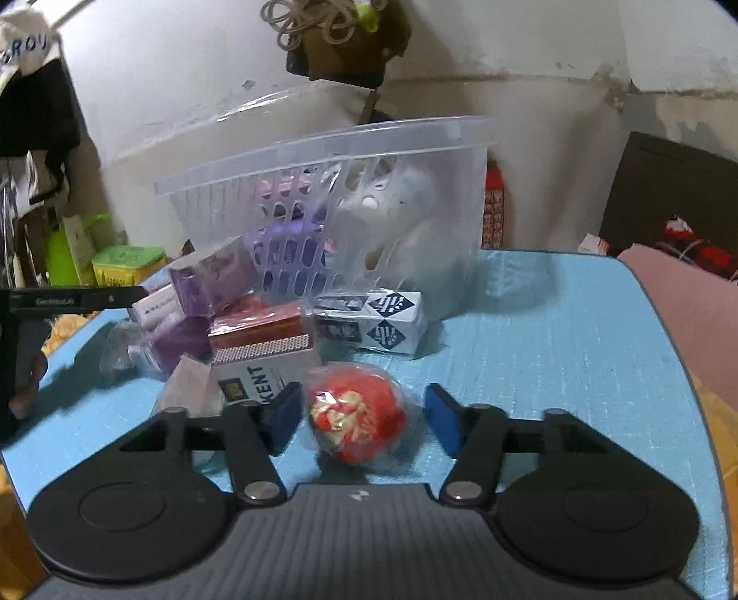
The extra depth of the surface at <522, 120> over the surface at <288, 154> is 64.6 centimetres.
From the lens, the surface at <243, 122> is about 84.8 centimetres away.
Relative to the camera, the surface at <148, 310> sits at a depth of 23.7 centimetres.
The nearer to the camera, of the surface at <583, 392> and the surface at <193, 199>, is the surface at <583, 392>.
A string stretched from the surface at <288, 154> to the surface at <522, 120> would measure 93.9 centimetres.
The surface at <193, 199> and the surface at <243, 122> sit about 78.6 centimetres from each other.
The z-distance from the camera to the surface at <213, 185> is 22.1 centimetres.
